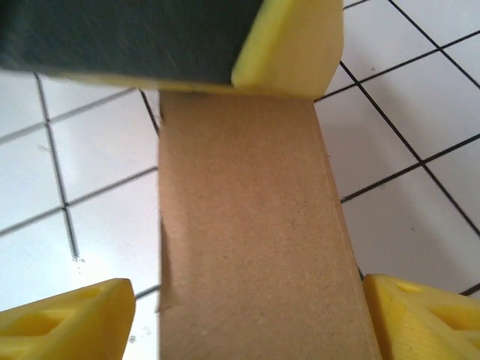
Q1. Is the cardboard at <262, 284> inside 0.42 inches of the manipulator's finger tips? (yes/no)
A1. No.

